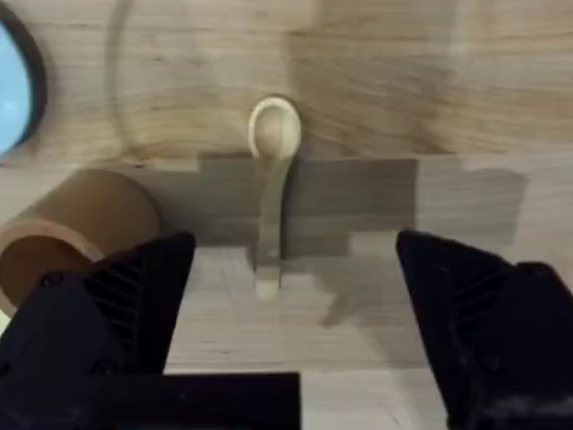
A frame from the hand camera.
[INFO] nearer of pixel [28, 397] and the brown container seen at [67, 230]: pixel [28, 397]
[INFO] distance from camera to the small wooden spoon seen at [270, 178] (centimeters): 22.0
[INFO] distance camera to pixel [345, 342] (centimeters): 26.7
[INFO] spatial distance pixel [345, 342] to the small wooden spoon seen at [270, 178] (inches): 4.5
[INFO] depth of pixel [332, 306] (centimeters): 25.6
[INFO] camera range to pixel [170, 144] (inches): 8.5
